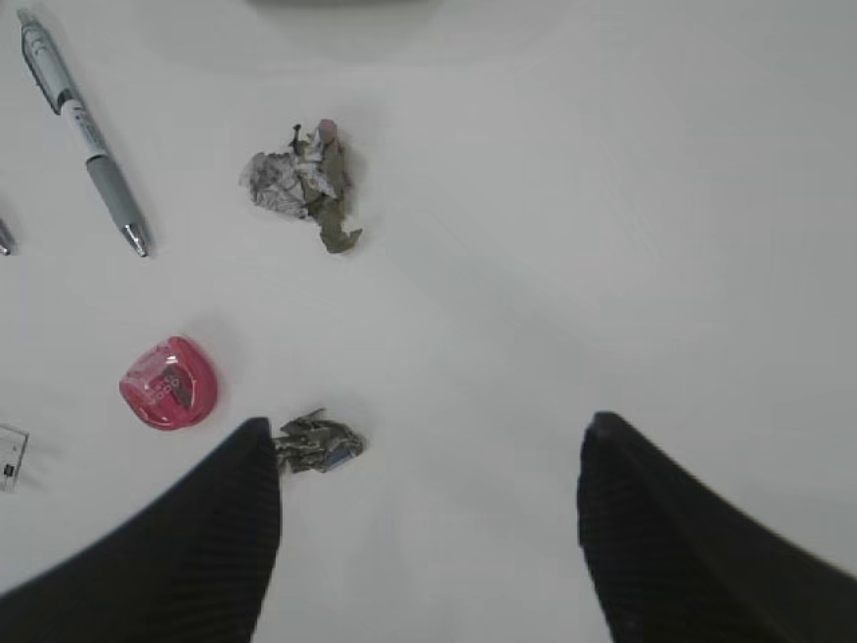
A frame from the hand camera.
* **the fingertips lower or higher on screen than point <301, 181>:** lower
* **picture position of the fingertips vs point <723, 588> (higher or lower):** higher
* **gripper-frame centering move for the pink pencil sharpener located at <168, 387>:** left by 11.7 centimetres, down by 9.3 centimetres
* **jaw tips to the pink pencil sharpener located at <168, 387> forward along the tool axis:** 16.7 centimetres
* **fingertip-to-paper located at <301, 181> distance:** 22.1 centimetres
